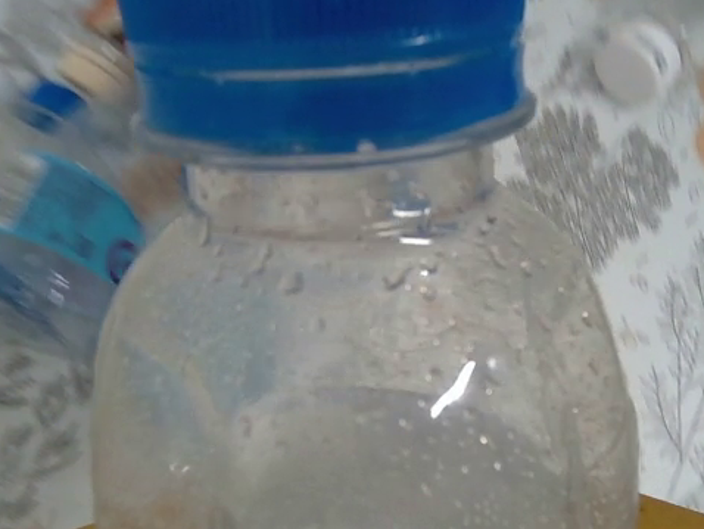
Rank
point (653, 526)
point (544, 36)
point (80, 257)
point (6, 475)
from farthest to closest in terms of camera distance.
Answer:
point (544, 36), point (6, 475), point (80, 257), point (653, 526)

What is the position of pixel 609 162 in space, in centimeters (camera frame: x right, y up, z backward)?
(13.8, 5.5, -30.5)

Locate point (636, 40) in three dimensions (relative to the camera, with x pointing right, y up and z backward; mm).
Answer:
(140, 110, -280)

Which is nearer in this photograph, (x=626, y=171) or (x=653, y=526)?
(x=653, y=526)

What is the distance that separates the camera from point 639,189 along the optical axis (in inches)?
11.80

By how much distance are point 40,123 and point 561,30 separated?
28.6 cm

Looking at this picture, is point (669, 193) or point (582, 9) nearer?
point (669, 193)

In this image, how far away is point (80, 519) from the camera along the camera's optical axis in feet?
0.888

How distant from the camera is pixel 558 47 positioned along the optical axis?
0.327 m

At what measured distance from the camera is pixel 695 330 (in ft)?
0.908

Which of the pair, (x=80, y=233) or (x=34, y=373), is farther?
(x=34, y=373)

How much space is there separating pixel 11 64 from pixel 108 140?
8.8 centimetres

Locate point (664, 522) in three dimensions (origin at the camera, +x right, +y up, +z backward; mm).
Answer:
(40, -33, -70)

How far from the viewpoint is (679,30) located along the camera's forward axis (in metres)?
0.299

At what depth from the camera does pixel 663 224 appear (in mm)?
294

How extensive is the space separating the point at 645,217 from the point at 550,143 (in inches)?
2.50

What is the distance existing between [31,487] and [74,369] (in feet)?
0.188

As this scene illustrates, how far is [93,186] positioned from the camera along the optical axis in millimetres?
246

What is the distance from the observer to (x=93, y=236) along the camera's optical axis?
9.52 inches

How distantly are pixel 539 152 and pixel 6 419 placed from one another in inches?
11.88

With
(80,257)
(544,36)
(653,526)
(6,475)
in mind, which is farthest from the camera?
(544,36)

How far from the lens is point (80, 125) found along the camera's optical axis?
310 mm

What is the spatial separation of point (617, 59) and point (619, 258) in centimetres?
10.2
